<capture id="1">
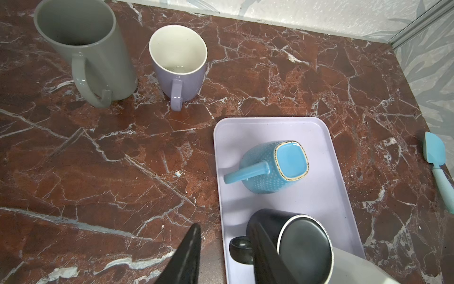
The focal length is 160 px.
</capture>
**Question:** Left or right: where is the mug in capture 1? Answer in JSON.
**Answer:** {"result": "left"}

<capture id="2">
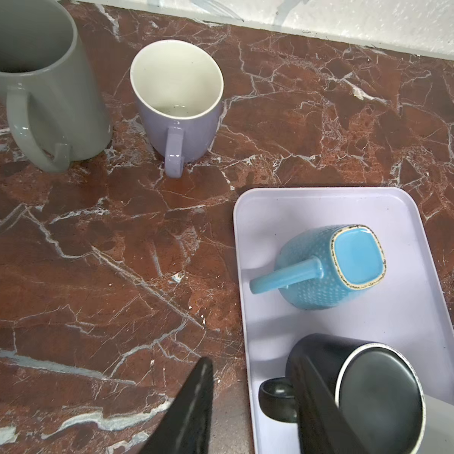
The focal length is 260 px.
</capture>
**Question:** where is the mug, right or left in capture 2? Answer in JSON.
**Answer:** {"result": "left"}

